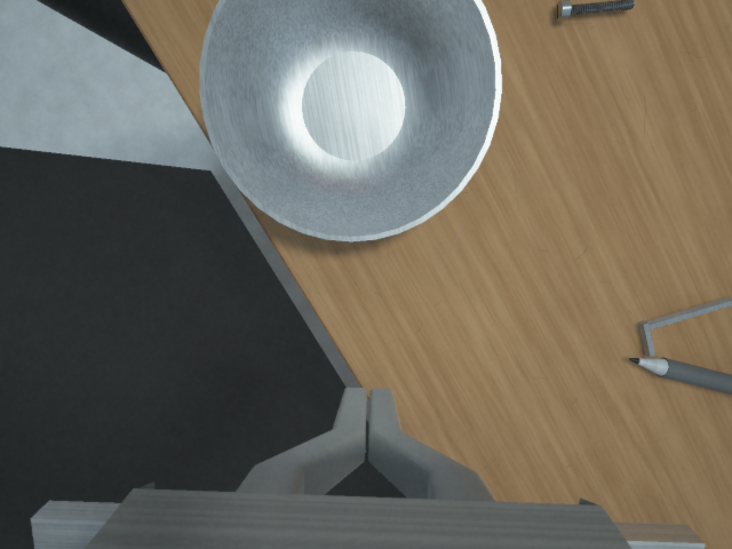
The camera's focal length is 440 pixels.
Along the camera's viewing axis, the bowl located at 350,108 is 29 centimeters out.
